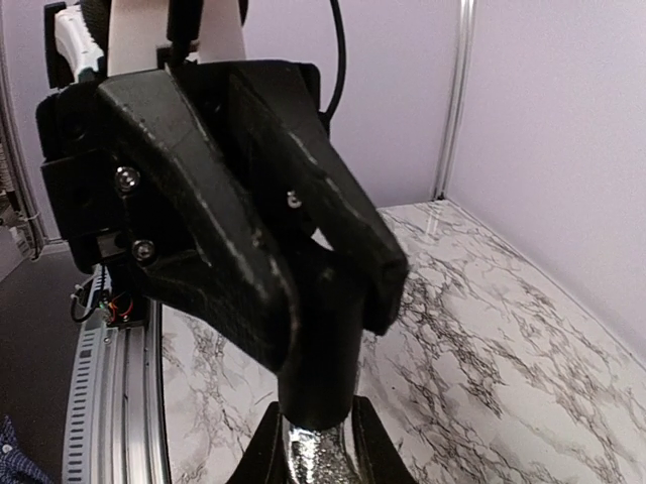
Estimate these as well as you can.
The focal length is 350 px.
lens-to-small bottle located at column 315, row 452 distance: 6.5 cm
camera-to-dark cylindrical cap located at column 318, row 364 distance: 5.4 cm
closer to camera (the spot at column 417, row 316 vs the spot at column 188, row 107): The spot at column 188, row 107
depth at the spot at column 492, row 285: 57.8 cm
depth of the spot at column 447, row 124: 85.0 cm
the spot at column 29, row 124 distance from lens: 50.9 cm
